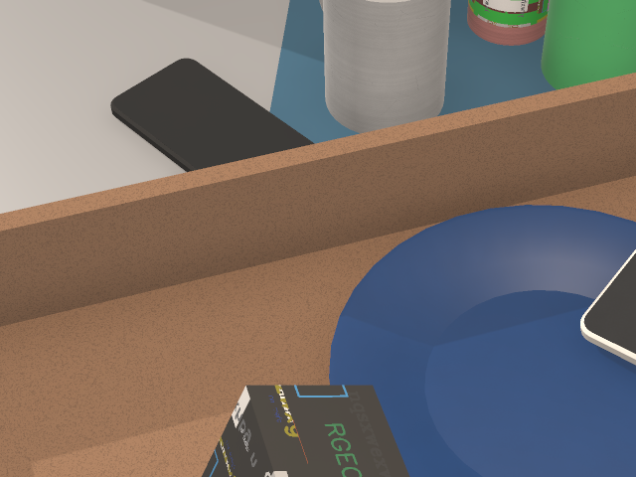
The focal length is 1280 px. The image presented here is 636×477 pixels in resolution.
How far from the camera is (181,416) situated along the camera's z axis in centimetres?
65.6

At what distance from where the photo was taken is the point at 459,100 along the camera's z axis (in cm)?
81.9

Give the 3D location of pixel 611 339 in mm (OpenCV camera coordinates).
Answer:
(152, 52, 660)

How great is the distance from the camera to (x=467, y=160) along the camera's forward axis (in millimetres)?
713

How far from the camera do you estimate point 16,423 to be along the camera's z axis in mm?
655

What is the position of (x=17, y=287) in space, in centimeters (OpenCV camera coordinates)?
(-16.0, 2.6, 68.1)

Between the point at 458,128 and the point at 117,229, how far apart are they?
7.51 inches

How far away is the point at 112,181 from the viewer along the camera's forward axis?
77.8cm

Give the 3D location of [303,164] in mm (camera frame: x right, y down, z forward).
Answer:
(-8, -39, 678)

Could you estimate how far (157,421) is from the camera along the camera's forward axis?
0.654 m

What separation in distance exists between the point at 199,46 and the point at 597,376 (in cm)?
36.3

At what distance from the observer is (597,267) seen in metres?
0.705

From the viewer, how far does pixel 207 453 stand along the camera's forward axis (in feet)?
2.101

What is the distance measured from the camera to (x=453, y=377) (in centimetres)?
66.4

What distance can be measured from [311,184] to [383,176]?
0.136 feet

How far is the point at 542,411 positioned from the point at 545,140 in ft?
0.528
